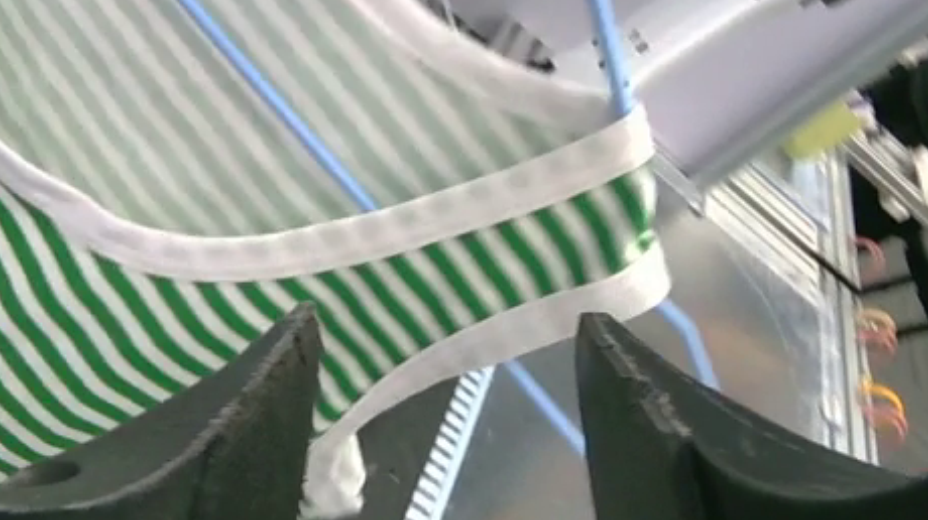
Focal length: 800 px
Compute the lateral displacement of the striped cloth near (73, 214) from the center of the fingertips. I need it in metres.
left: 0.112m
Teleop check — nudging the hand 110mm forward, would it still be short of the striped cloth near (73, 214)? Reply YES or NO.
NO
